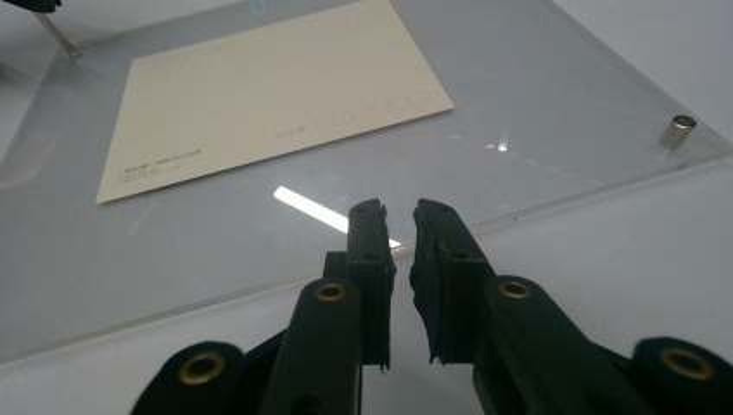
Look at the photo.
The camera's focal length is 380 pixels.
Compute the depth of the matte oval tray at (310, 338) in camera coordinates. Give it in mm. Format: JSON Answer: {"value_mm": null}
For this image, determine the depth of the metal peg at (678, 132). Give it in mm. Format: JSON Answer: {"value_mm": 159}
